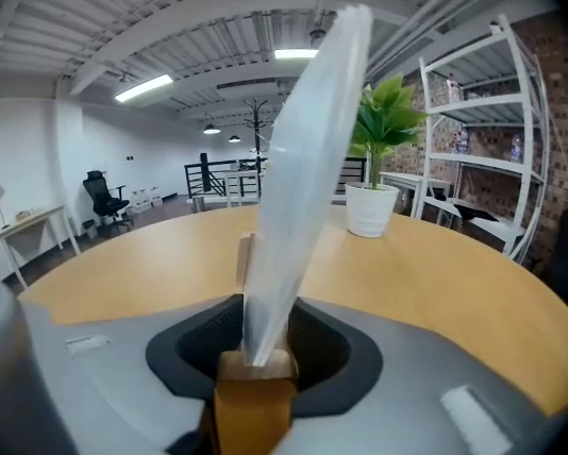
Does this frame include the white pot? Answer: yes
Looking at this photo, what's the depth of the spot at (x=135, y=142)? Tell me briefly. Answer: It's roughly 2.71 metres from the lens.
